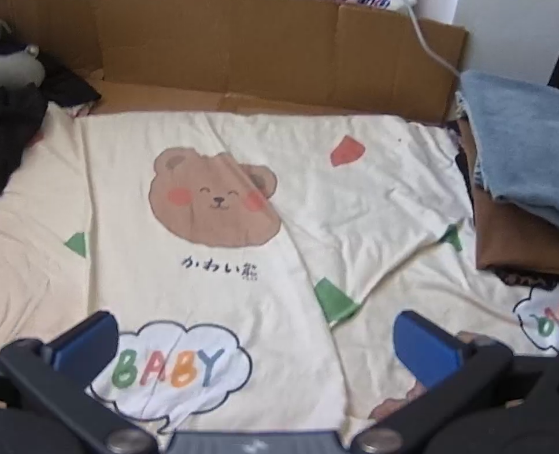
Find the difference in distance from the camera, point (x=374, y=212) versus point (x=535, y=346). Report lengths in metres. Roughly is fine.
0.15 metres
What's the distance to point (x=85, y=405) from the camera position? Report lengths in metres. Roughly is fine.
0.07 metres
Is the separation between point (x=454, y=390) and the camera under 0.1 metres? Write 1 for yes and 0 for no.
1
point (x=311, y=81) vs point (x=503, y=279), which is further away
point (x=311, y=81)
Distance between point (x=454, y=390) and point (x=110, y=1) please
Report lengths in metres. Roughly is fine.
0.89 metres
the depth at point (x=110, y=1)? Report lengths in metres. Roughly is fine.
0.72 metres
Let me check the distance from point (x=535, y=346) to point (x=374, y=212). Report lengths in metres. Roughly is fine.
0.31 metres
